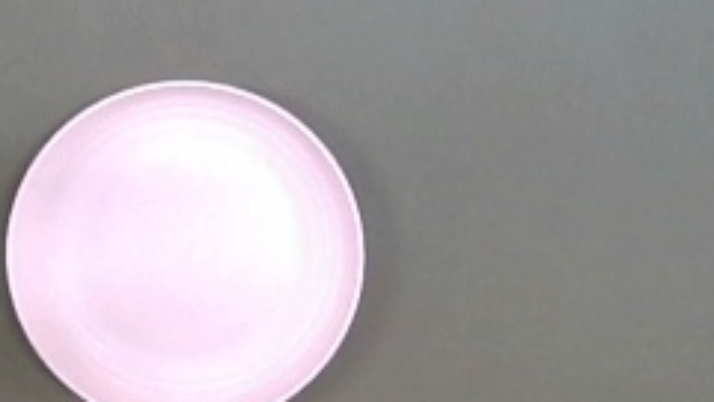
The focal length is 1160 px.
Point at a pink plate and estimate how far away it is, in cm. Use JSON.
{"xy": [185, 251], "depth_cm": 64.9}
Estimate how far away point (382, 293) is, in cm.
66.3
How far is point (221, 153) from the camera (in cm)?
64.1
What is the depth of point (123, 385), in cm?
65.3
